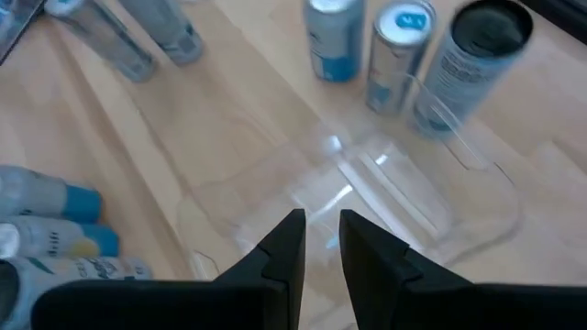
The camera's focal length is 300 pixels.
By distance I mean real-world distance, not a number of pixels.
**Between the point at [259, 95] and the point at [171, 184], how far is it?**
~16.8 cm

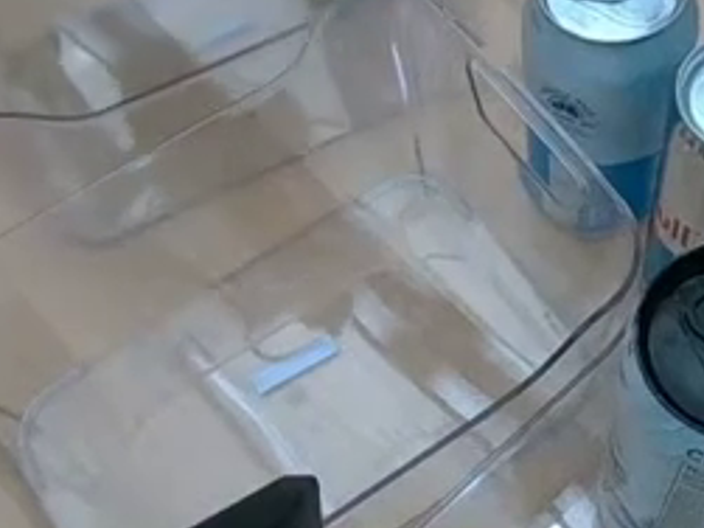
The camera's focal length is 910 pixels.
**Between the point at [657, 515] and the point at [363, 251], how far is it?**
~20.4 cm

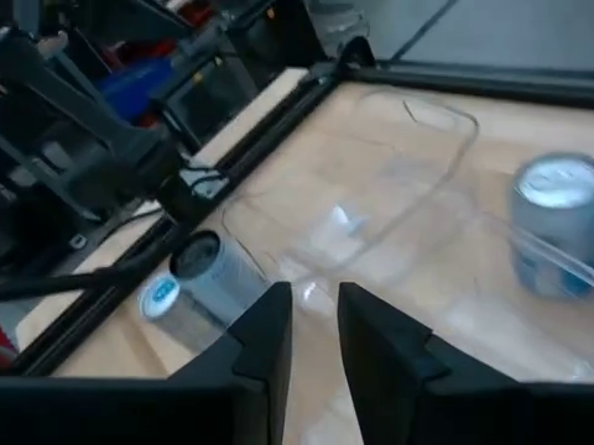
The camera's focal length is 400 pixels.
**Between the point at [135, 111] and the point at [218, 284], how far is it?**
~318.4 cm

